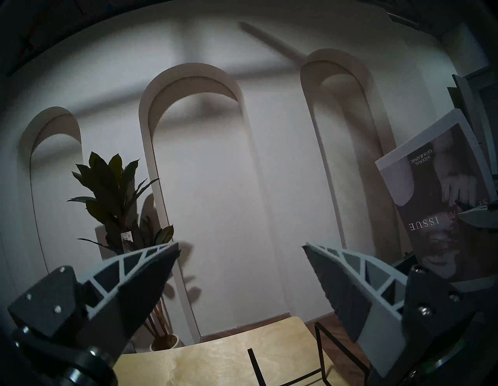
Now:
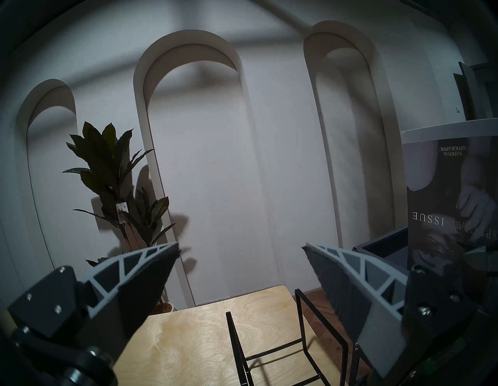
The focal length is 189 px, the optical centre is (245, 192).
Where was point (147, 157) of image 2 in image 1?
[152, 187]
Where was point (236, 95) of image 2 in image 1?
[237, 124]
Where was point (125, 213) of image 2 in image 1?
[130, 243]
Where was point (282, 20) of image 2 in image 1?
[278, 51]
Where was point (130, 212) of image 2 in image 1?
[134, 242]
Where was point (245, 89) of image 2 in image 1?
[246, 118]
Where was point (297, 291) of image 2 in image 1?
[317, 324]
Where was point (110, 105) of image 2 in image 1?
[115, 135]
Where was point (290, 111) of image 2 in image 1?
[290, 139]
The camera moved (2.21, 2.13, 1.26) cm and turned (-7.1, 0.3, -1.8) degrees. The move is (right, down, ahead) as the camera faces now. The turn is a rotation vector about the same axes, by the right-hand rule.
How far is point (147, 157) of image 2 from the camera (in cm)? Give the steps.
Match in image 1: (152, 187)
Lens distortion: small
Corrected for the turn = (152, 187) rotated by (7.1, -0.3, 1.8) degrees = (150, 160)
Disparity in x = 150 - 147 = 3 px, too small to triangulate
Estimated depth: about 129.9 cm
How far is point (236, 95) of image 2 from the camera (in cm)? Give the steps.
Match in image 1: (237, 124)
Lens distortion: small
Corrected for the turn = (237, 124) rotated by (7.1, -0.3, 1.8) degrees = (238, 96)
Disparity in x = 238 - 236 = 2 px, too small to triangulate
Estimated depth: about 148.8 cm
